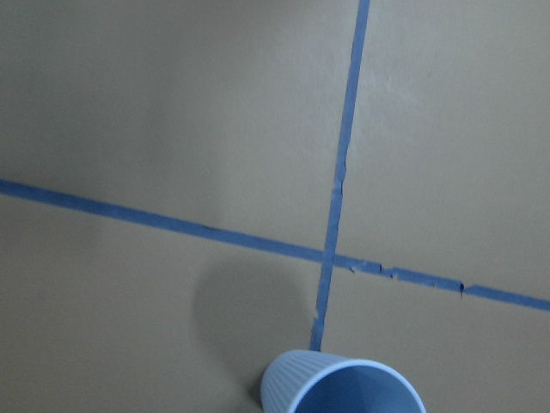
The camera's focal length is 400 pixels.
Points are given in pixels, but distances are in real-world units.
- dist the spot at (239,145) to the spot at (335,193): 8.0 centimeters
- lens-to-spot at (270,22) distance: 30.7 centimeters
- range to the spot at (239,145): 29.0 centimeters
- 3D dist the spot at (111,107) to the spot at (19,329): 15.2 centimeters
- viewer distance to the spot at (295,243): 29.0 centimeters
- the spot at (304,170) to the spot at (295,243) straight line: 5.5 centimeters
- sensor-to-spot at (335,193) distance: 30.2 centimeters
- estimated depth of the spot at (304,170): 29.8 centimeters
